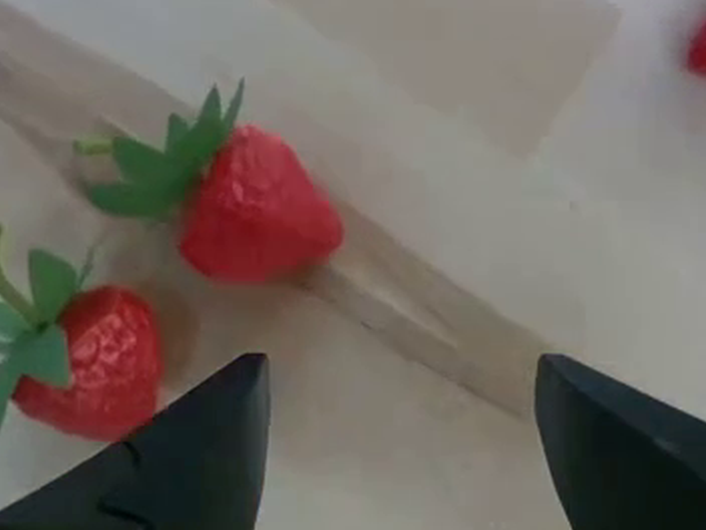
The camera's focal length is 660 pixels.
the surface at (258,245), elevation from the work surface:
0.9 in
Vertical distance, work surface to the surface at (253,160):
1.0 in
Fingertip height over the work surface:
1.7 in
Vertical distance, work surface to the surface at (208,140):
1.0 in
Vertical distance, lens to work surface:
6.0 in
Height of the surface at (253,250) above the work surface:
0.9 in
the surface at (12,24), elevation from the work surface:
0.0 in
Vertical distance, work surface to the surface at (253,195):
1.1 in
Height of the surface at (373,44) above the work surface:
0.0 in
